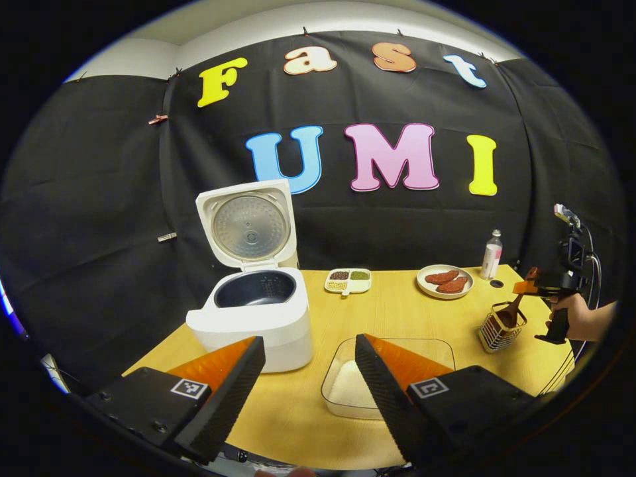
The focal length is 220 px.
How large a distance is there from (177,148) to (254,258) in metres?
0.821

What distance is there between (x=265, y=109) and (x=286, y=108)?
94mm

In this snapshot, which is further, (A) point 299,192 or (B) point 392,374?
(A) point 299,192

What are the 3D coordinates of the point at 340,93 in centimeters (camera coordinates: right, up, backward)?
(9.9, 65.0, -64.7)

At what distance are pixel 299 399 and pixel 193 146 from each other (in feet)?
3.712

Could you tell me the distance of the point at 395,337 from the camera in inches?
17.35

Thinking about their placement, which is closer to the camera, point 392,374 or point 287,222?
point 392,374

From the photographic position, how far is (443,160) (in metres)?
0.670

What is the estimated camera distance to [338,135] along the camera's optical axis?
28.25 inches

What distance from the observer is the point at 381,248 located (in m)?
0.842

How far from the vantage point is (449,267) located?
0.682m

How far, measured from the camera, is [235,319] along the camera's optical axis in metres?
0.300

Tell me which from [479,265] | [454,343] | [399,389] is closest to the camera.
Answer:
[399,389]

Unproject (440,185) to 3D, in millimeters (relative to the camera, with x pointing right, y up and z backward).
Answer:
(485, 235, -710)

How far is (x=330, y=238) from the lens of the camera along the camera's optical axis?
869 millimetres

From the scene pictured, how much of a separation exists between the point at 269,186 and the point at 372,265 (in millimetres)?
597

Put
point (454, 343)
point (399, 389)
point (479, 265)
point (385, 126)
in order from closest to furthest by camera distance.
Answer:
point (399, 389) → point (454, 343) → point (385, 126) → point (479, 265)

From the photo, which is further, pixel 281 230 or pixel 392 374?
pixel 281 230

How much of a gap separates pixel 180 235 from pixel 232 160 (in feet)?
1.639

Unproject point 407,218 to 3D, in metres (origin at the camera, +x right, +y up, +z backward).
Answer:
(0.355, 0.088, -0.782)

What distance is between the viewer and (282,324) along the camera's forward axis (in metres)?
0.294

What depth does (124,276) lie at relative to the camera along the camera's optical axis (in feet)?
1.991

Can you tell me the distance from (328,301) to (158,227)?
865mm
